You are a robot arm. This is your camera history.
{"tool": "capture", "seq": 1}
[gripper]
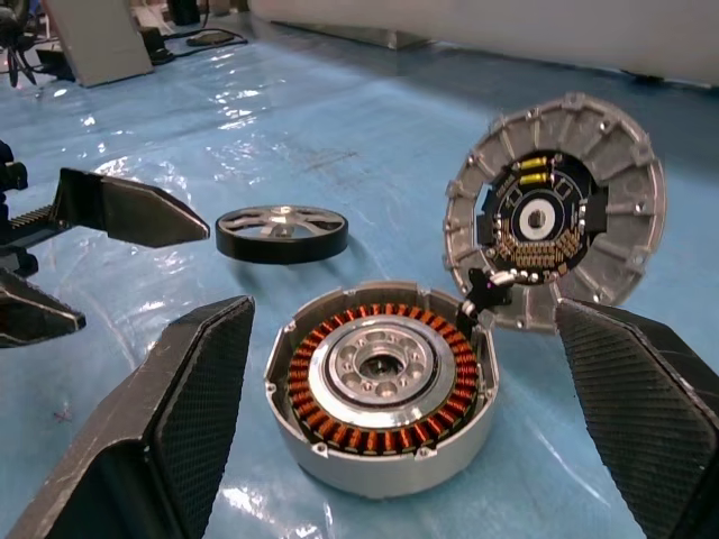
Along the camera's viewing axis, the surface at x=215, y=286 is 26 cm out.
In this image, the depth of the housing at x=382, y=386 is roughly 17 cm.
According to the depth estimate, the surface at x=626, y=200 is 14 cm from the camera.
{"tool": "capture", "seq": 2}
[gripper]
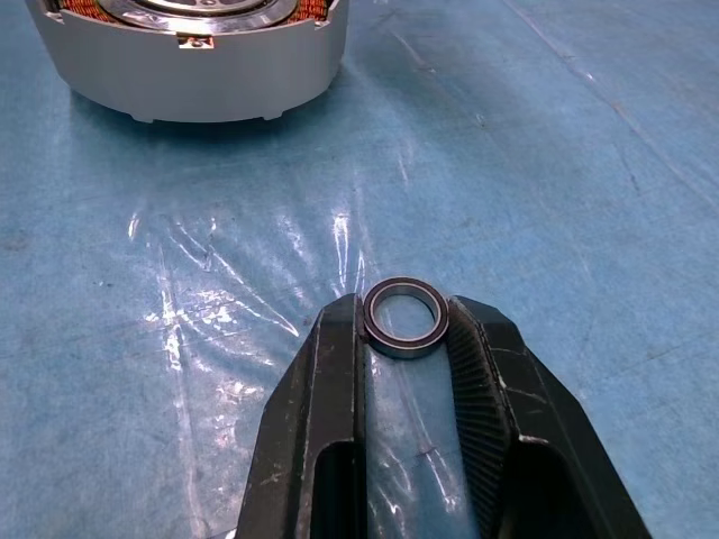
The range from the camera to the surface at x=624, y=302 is 12 cm.
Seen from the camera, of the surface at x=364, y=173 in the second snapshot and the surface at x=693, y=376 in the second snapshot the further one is the surface at x=364, y=173 in the second snapshot.
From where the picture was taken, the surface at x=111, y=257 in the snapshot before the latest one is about 29 cm away.
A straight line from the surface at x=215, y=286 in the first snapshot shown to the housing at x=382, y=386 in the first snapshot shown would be 13 cm long.
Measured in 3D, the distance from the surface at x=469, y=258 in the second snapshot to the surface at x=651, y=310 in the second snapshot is 5 cm.
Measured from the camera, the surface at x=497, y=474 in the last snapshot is 7 cm away.
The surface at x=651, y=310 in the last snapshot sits 12 cm from the camera.
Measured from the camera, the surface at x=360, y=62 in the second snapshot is 18 cm away.
